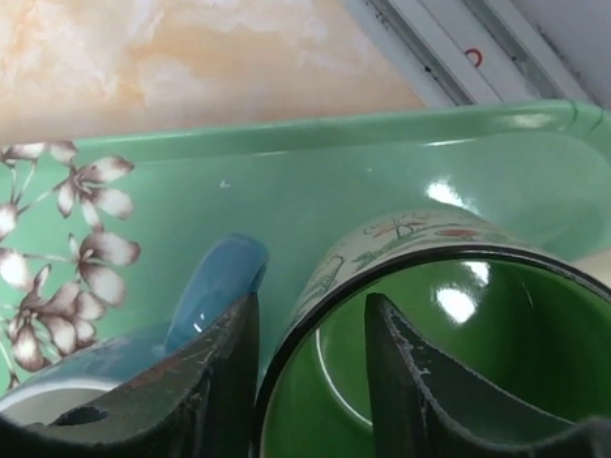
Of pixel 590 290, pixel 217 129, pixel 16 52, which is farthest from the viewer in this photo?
pixel 16 52

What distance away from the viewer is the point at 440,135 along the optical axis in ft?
0.730

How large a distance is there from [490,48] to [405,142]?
2.63 inches

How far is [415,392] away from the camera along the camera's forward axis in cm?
8.3

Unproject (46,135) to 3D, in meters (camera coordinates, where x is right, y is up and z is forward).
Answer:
(-0.112, 0.041, 0.249)

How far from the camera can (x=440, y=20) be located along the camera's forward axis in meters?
0.244

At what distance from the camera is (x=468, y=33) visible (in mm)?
247

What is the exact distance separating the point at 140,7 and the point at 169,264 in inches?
4.28

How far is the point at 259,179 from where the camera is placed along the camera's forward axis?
0.236 meters

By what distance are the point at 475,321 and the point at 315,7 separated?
0.466 feet

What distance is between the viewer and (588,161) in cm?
21.8

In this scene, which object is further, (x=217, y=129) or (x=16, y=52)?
(x=16, y=52)

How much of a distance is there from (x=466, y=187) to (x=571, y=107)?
49 millimetres

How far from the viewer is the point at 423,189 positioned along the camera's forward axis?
22.8 cm

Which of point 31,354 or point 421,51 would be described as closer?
point 421,51

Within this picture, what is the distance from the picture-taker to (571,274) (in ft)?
0.417

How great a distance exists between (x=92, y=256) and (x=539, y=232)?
19.0 centimetres

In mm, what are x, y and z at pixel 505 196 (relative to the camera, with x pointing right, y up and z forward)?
(81, 13, 225)

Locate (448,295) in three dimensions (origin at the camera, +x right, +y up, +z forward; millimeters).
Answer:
(57, -26, 221)

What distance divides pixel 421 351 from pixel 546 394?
11.0 centimetres

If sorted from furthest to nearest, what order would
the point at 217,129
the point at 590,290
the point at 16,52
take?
the point at 16,52 > the point at 217,129 > the point at 590,290

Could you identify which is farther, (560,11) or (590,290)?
(560,11)

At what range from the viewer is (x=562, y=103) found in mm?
207
